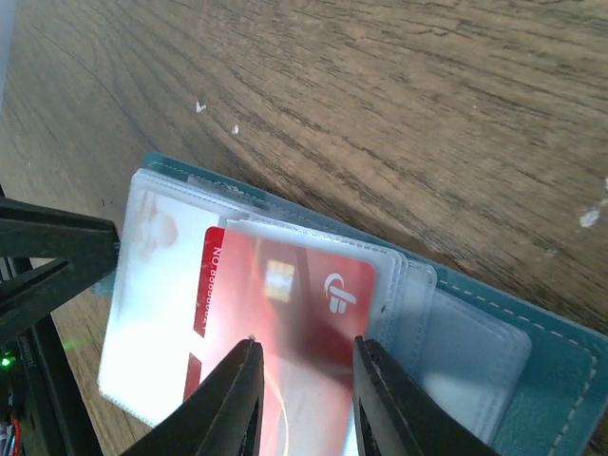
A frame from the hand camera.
the red card @ (296, 298) left-right offset (centimetres; count right as positive) ... -0.3
the red card @ (296, 298) offset above or below gripper aim (wrist camera) (centimetres; positive means down) ... -1.1
